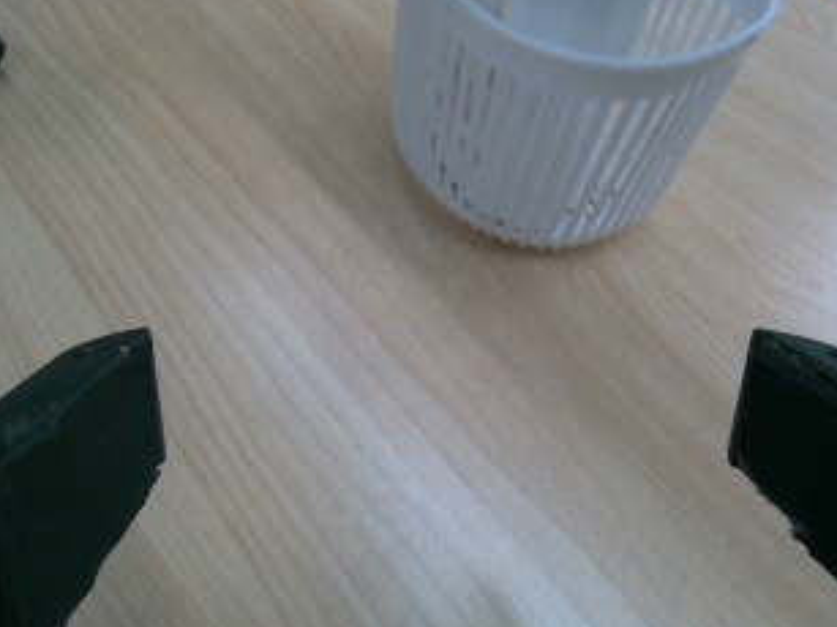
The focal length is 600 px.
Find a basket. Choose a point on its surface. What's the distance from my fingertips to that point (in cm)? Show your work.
Where the fingertips would meet: at (438, 347), depth ≈ 11.2 cm
Basket: at (576, 115), depth ≈ 17.1 cm
Forward = object depth − fingertip depth = 17.1 − 11.2 = 5.9 cm
Right of the fingertips ≈ 4.5 cm
Down from the fingertips ≈ -6.4 cm
Total distance = √(forward² + right² + down²) = √(5.9² + 4.5² + (-6.4)²) = 9.8 cm
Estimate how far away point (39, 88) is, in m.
0.28
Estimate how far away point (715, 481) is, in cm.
18.8
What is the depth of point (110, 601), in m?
0.16
